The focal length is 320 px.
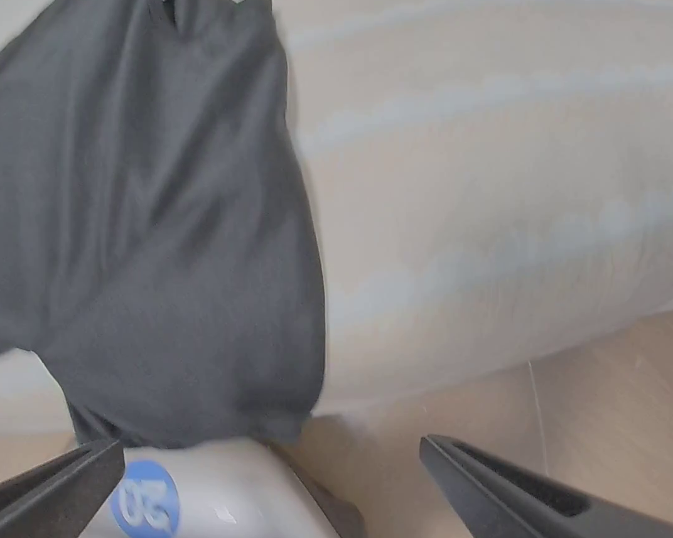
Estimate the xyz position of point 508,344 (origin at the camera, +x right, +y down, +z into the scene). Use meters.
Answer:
(0.081, 0.034, 0.145)

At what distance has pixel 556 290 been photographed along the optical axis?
135 millimetres

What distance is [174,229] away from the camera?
0.437 feet

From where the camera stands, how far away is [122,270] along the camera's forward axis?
12.9 cm

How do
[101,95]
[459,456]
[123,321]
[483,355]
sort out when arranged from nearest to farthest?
1. [459,456]
2. [123,321]
3. [483,355]
4. [101,95]

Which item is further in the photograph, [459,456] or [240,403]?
[240,403]

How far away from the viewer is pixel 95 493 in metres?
0.059

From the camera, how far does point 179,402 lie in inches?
5.09

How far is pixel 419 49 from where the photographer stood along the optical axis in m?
0.162

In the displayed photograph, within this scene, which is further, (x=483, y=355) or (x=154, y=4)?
(x=154, y=4)

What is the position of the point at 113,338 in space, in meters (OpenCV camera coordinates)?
(-0.100, 0.031, 0.123)

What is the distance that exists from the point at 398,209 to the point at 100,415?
0.596ft

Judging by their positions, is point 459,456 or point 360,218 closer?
point 459,456

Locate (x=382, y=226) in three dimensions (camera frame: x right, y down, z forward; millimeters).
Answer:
(20, -18, 139)

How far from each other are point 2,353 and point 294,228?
20.1 cm

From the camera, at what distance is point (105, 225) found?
135 mm

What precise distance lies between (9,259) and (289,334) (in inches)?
7.68

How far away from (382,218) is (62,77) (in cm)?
28.0

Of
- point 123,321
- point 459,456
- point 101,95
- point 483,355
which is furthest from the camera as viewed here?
point 101,95

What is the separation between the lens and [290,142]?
0.149 metres

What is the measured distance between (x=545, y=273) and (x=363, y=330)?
83mm

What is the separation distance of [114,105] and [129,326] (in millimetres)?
145

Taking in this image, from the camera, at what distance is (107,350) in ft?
0.403
